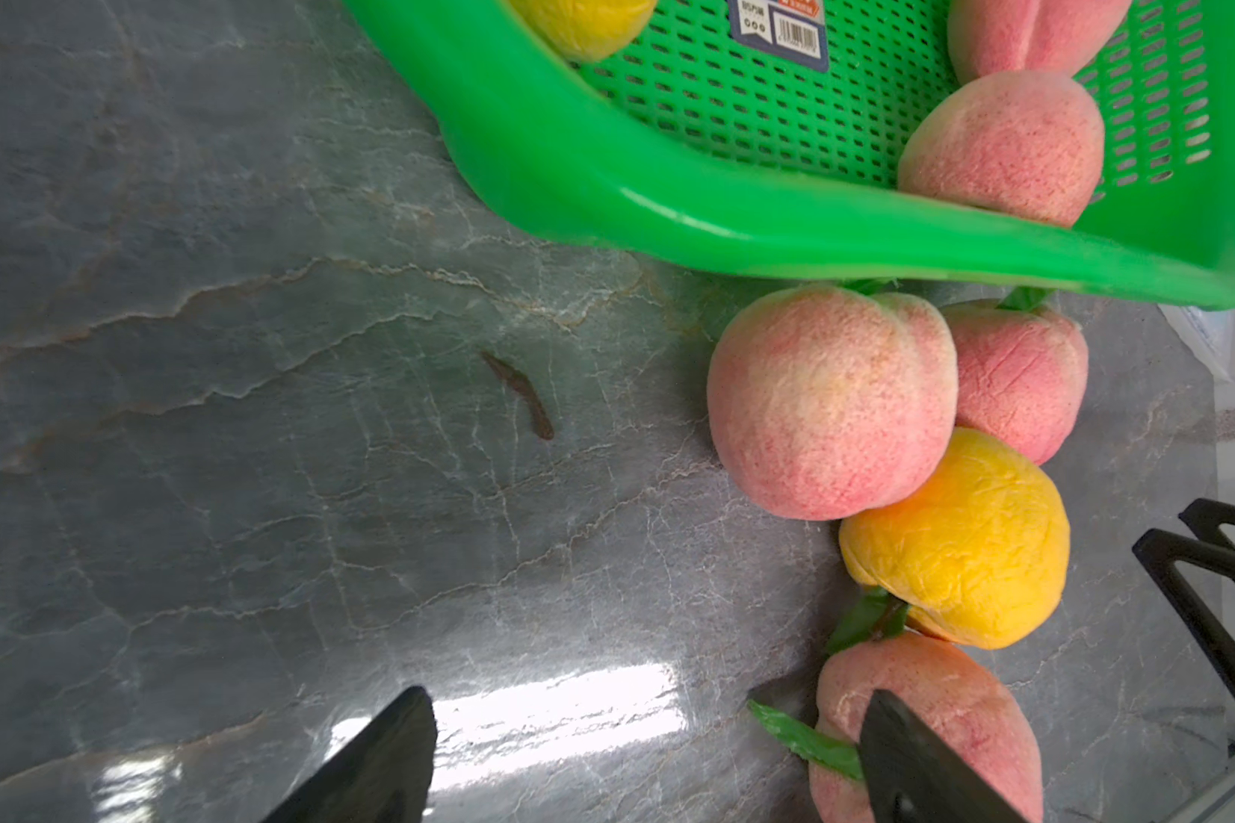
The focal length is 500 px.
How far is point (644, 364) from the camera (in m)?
0.179
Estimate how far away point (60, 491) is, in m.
0.108
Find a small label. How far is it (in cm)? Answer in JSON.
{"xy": [775, 19], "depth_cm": 20.0}
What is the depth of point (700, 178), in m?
0.074
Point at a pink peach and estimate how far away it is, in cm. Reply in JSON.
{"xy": [831, 367], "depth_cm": 13.4}
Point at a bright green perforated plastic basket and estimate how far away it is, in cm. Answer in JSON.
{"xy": [636, 155], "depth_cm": 6.9}
